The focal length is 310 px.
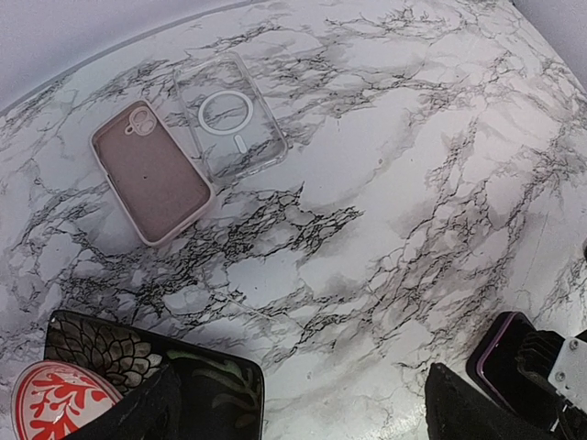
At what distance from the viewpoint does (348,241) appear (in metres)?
0.259

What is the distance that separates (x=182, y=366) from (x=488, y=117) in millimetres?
412

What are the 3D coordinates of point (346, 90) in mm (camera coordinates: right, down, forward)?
(50, -144, 305)

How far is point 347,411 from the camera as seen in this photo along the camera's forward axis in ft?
0.718

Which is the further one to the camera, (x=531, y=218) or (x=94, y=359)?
(x=531, y=218)

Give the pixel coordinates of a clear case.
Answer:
(229, 115)

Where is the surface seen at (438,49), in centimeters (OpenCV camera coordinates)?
(18.8, -23.7, 34.2)

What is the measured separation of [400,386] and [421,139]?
237 mm

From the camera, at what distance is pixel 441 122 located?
0.996 feet

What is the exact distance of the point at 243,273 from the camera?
0.245 m

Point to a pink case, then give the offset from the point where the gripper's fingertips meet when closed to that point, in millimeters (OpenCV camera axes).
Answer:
[151, 172], offset (-137, -102, 169)

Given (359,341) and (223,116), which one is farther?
(223,116)

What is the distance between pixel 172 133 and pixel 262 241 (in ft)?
0.464

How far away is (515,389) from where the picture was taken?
0.691 ft

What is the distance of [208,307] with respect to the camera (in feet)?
0.773

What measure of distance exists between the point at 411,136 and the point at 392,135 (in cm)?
2.2

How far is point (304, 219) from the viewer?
0.859ft

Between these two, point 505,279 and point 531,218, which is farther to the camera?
point 531,218

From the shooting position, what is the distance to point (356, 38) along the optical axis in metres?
0.332
